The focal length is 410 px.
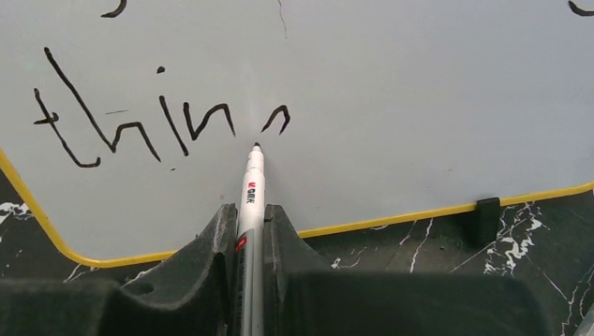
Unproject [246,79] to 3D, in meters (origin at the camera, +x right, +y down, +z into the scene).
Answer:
(-0.024, -0.042, 0.192)

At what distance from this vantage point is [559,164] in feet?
0.782

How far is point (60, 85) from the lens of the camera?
0.182 meters

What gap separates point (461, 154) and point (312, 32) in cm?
10.9

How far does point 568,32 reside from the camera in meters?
0.191

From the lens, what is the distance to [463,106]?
20.9 centimetres

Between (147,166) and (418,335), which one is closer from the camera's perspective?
(418,335)

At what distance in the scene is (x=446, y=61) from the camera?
19.3 cm

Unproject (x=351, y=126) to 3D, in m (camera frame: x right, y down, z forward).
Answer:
(0.028, -0.021, 0.210)

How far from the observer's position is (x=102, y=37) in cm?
17.2

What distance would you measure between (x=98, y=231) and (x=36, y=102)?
0.283 feet

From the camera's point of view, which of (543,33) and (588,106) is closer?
(543,33)

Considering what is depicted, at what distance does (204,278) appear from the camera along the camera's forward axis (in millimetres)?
78

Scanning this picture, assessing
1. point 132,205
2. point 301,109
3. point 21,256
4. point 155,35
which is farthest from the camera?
point 21,256

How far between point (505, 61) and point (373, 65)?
0.063 meters

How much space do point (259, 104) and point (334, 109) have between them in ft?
0.122

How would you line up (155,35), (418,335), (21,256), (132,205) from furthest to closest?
(21,256), (132,205), (155,35), (418,335)

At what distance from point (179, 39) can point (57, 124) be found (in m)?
0.077

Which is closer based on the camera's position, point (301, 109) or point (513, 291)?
point (513, 291)

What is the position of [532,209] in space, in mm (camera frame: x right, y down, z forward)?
(157, 28, 281)

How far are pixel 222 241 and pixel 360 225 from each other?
0.523ft

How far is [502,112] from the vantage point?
0.213 metres

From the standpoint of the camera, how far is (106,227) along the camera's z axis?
236mm
